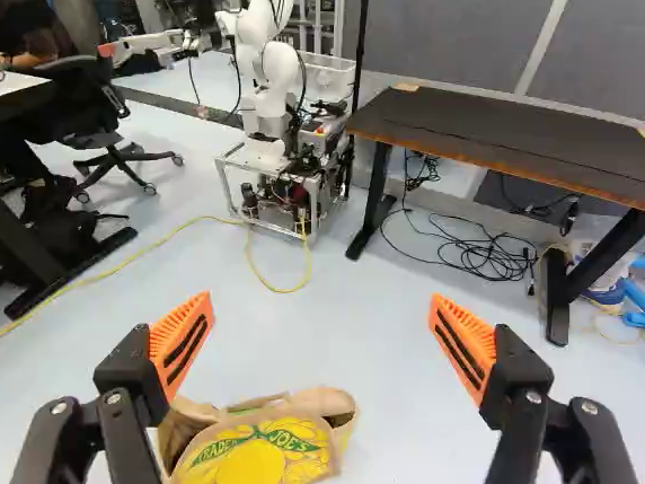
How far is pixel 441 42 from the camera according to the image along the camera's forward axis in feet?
3.881

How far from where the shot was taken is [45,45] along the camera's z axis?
0.944 m

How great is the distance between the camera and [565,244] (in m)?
1.287

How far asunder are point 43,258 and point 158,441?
0.989 meters

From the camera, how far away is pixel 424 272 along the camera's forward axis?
4.153 ft

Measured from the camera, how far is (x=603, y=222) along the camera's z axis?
1094 mm

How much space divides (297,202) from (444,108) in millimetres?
699

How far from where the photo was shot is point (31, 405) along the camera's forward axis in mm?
839

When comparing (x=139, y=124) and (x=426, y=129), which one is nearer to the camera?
(x=426, y=129)

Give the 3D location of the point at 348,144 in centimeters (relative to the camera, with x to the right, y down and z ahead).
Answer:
(12.8, -48.3, 134.0)

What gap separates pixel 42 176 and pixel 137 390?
1.748 metres

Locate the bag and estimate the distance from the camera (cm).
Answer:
(249, 458), 63.7 cm

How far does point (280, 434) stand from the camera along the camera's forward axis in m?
0.629

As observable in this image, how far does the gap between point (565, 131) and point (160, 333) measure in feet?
4.087

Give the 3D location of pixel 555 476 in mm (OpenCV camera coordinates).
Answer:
(662, 668, 731)

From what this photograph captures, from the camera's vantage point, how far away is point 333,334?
3.424ft

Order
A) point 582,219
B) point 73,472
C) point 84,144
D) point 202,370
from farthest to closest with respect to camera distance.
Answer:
point 84,144, point 582,219, point 202,370, point 73,472

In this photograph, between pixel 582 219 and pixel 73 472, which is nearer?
pixel 73 472
